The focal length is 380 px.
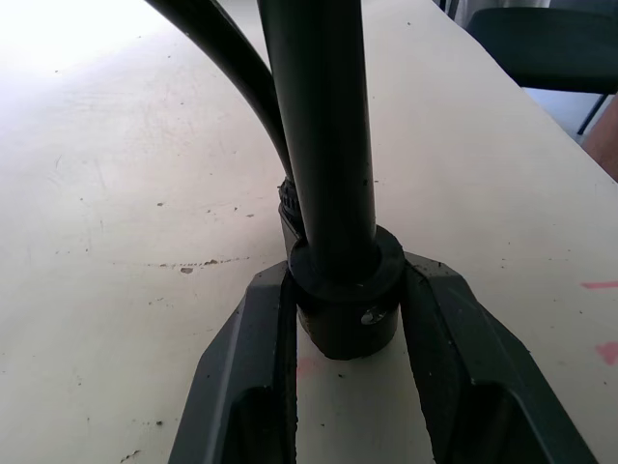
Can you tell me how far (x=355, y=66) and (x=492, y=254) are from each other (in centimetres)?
8.8

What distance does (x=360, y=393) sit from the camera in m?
0.092

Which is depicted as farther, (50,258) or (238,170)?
(238,170)

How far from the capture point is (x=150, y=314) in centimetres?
11.4

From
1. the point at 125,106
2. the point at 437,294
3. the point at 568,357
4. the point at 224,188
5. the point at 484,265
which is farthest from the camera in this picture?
the point at 125,106

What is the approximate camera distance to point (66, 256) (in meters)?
0.131

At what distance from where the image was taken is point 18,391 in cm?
10.0

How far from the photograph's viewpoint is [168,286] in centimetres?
12.0

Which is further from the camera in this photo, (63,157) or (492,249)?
(63,157)

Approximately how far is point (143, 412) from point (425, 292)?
2.94 inches

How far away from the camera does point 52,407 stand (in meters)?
0.096

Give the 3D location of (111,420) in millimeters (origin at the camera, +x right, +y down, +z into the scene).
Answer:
(-49, 46, 93)

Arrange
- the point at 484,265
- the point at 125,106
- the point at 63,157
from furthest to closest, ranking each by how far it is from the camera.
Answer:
the point at 125,106 → the point at 63,157 → the point at 484,265

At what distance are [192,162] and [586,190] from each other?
15.9 cm

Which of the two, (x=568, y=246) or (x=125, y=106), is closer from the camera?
(x=568, y=246)

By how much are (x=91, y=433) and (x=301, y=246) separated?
69 mm

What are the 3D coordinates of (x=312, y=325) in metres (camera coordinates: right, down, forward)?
(0.001, 0.022, 0.093)

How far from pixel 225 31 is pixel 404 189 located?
0.322 feet

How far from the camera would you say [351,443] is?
85 mm

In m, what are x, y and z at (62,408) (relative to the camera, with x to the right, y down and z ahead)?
(-0.063, 0.044, 0.096)

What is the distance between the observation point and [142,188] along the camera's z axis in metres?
0.155

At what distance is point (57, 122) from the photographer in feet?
0.643

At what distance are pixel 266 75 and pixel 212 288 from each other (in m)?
0.070
